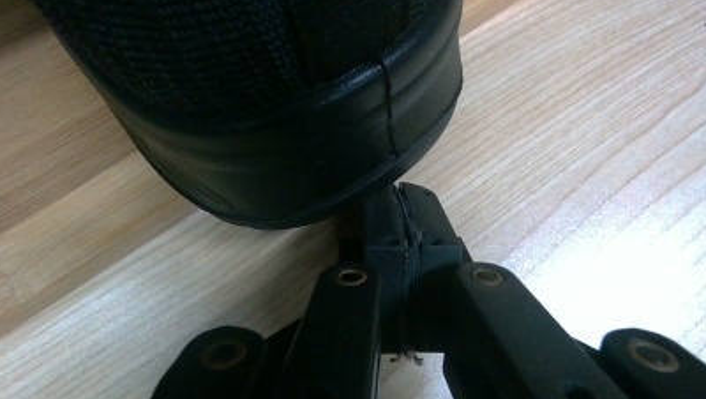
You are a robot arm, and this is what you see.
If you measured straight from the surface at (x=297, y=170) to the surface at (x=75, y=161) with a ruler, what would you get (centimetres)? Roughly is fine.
8
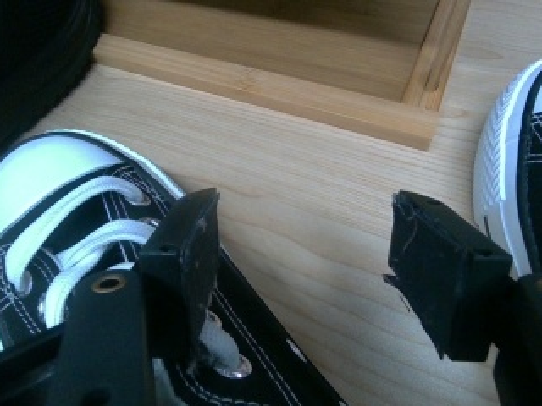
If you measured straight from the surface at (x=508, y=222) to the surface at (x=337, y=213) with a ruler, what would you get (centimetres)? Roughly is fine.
7
